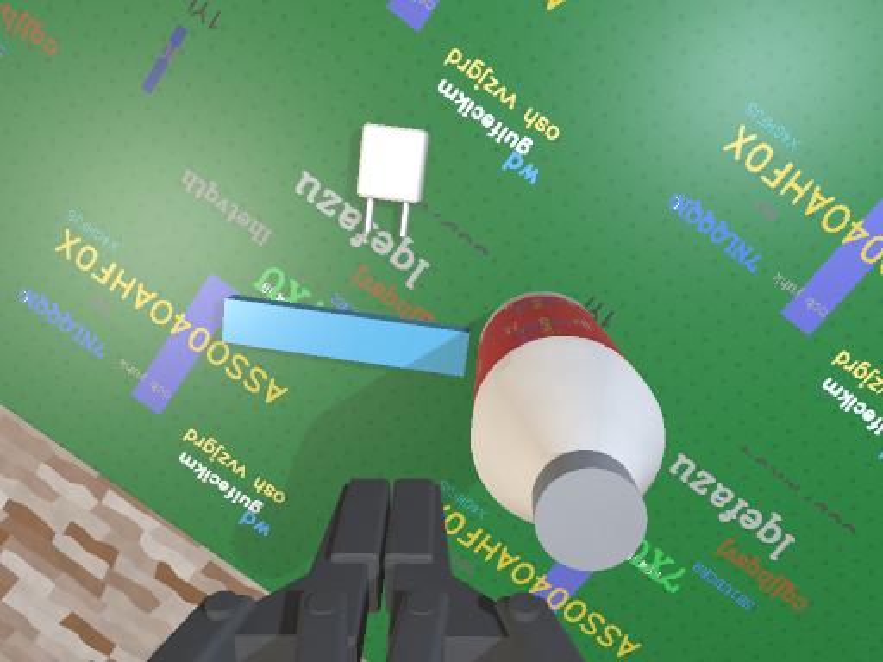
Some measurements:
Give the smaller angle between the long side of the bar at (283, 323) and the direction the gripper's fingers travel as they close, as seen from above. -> 7 degrees
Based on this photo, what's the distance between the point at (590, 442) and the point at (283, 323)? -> 21.2 cm
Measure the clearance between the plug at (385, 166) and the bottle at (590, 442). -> 6.2 cm
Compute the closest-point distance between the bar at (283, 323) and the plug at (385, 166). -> 4.5 cm
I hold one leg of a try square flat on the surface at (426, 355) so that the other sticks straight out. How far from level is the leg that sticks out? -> 90 degrees
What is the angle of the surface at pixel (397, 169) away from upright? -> 90 degrees
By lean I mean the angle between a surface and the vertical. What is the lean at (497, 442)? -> 29 degrees
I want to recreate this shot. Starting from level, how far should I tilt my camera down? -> 78 degrees
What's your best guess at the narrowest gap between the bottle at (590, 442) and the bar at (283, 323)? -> 0.6 cm
